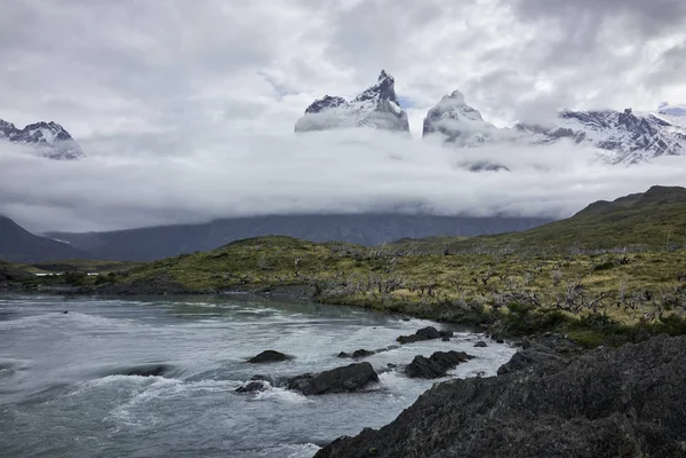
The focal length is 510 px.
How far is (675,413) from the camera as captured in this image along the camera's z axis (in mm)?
15367

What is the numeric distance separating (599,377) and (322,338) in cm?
5374

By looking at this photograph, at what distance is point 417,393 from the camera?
131 feet

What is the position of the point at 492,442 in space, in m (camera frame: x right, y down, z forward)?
(4.38, 6.26, 14.87)

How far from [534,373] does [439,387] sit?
13.2 ft

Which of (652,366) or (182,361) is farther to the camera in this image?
(182,361)

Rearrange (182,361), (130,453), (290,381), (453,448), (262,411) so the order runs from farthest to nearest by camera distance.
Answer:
(182,361), (290,381), (262,411), (130,453), (453,448)

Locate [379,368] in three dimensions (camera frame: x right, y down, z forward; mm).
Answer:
(3462, 13354, 48656)

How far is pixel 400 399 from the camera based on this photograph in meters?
38.1

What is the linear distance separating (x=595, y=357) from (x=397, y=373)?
27019 mm

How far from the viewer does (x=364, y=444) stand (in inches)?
781

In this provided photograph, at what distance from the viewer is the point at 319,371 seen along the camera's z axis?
4750 centimetres

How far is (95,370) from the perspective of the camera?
162 feet

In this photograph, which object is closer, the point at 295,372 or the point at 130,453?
the point at 130,453

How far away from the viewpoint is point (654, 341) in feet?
68.1

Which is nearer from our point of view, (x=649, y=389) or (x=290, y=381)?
(x=649, y=389)

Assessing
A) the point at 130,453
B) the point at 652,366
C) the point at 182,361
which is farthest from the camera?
the point at 182,361

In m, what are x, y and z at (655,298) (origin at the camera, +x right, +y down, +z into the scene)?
(47.69, 10.55, 77.19)

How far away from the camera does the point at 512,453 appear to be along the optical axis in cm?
1410

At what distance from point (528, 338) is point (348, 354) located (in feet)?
79.8

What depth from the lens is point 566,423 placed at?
15.3m

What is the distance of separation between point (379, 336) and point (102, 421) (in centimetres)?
4341

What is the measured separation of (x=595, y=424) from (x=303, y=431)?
20.2m
